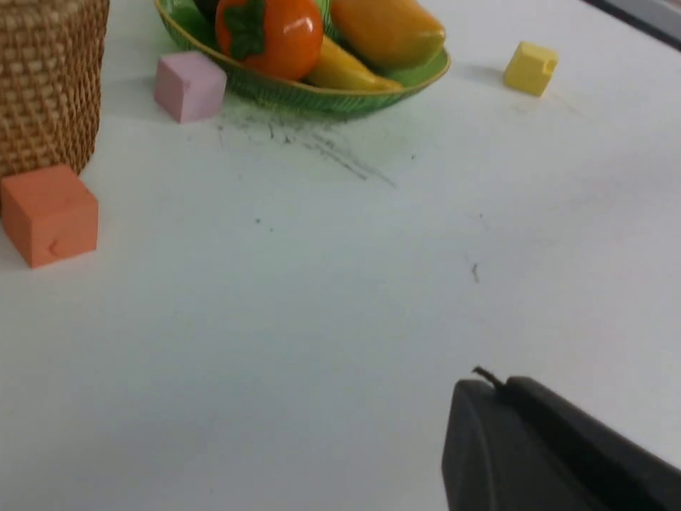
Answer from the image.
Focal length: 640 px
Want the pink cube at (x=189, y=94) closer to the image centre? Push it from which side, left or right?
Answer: left
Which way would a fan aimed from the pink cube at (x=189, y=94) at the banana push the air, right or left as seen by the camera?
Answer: right
